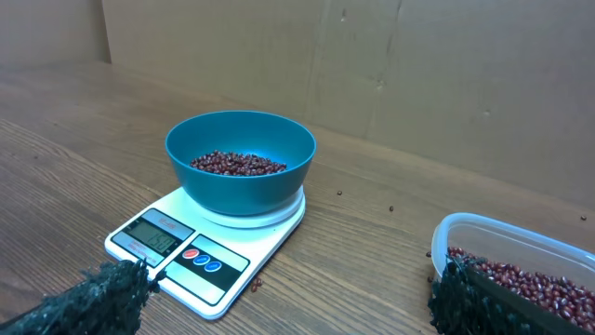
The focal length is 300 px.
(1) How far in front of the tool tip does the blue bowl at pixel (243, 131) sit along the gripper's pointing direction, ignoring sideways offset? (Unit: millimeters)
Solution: 331 mm.
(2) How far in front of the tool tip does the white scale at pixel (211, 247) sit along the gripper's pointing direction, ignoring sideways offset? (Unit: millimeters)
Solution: 172 mm.
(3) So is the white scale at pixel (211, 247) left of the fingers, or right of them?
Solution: Left.
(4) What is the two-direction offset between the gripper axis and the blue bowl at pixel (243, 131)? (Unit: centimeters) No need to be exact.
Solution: 7 cm left; 6 cm down.
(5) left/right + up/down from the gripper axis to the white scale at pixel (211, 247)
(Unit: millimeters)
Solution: 86 mm left; 132 mm down.
